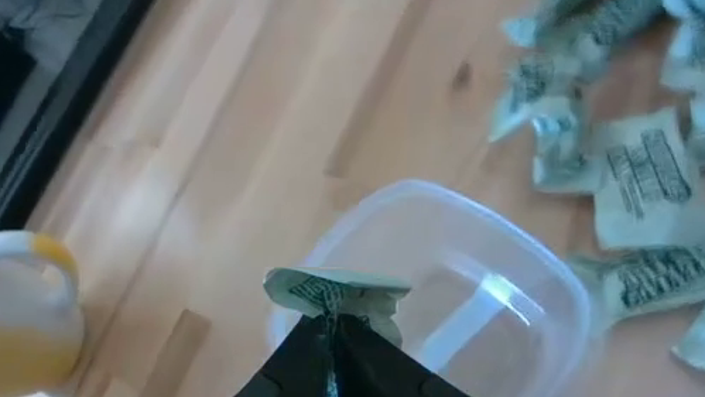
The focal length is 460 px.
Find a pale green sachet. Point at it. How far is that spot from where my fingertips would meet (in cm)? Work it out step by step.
Where the fingertips would meet: at (332, 334), depth ≈ 11.0 cm
Pale green sachet: at (660, 279), depth ≈ 15.5 cm
Ahead = object depth − fingertip depth = 15.5 − 11.0 = 4.5 cm
Right of the fingertips ≈ 11.7 cm
Down from the fingertips ≈ -1.0 cm
Total distance = √(ahead² + right² + down²) = √(4.5² + 11.7² + (-1.0)²) = 12.6 cm
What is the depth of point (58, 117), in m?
0.35
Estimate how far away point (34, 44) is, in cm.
239.4
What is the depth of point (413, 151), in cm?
22.3
